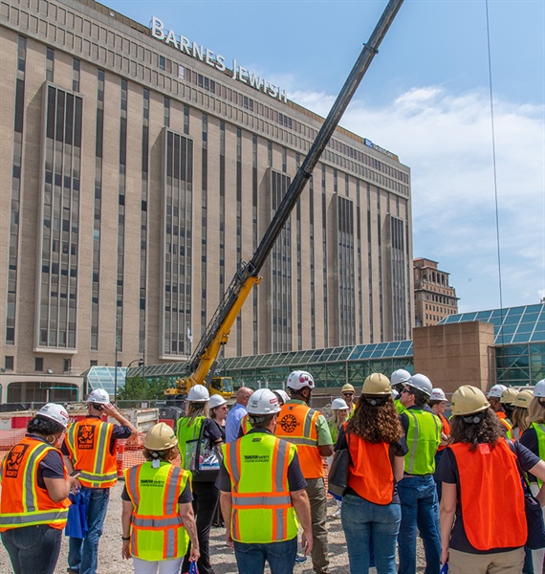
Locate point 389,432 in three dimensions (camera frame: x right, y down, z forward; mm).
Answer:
(875, 1089, 4477)

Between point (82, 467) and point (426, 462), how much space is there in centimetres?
349

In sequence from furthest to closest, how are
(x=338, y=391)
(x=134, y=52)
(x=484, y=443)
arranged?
(x=134, y=52)
(x=338, y=391)
(x=484, y=443)

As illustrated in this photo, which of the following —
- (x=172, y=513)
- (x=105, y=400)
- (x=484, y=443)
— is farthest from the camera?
(x=105, y=400)

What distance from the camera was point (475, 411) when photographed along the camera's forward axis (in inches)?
148

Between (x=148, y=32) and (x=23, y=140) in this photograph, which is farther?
(x=148, y=32)

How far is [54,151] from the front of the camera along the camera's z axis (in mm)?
59406

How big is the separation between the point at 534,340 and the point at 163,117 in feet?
176

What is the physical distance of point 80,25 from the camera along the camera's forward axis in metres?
62.1

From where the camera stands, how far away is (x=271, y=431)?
14.3ft

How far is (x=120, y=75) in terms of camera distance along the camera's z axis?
213 ft

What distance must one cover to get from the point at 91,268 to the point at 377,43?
48.1 metres

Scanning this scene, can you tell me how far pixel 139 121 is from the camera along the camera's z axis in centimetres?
6662

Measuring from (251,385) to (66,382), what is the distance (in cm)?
2277

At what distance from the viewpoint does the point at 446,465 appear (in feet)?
12.2

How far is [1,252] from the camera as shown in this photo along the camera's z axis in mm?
55281

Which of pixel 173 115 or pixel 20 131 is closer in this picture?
pixel 20 131

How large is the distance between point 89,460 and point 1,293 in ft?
177

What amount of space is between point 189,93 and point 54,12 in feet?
56.0

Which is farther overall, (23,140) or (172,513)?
(23,140)

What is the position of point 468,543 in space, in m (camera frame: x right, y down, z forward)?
(1.17, 1.54, 3.60)

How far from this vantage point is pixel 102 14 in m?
64.4

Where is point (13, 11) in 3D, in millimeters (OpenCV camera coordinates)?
(-24714, -26267, 57250)
